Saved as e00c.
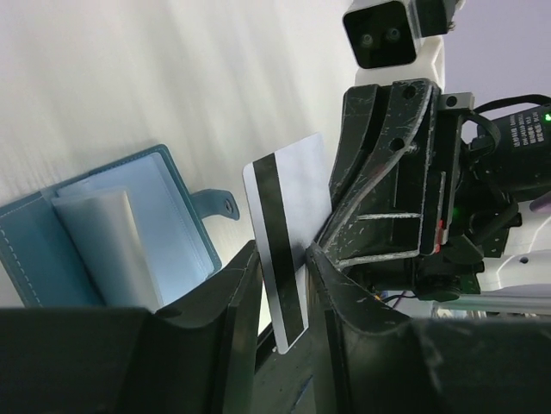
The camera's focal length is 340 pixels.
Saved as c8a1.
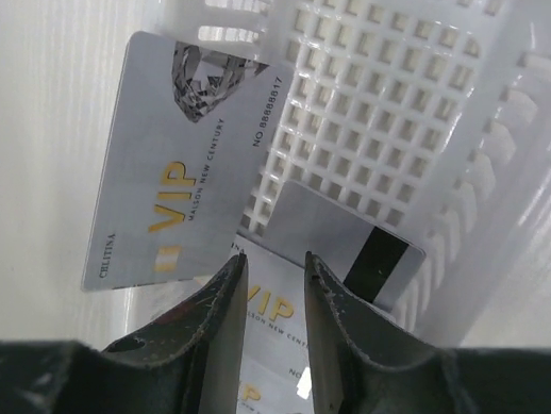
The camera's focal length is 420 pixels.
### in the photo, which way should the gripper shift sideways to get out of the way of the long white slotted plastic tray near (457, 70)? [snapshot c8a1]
left

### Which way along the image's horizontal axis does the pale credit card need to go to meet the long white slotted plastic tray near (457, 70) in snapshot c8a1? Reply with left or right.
right

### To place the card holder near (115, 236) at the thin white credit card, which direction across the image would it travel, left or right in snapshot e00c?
right

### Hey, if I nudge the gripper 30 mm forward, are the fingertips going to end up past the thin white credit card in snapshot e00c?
yes

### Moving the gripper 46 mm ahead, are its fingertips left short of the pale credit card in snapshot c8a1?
no

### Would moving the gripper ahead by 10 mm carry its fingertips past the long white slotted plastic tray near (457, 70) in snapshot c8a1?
no

